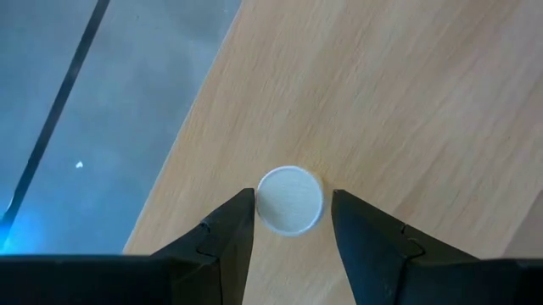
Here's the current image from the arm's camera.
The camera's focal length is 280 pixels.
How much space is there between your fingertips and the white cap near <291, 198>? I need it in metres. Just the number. 0.014
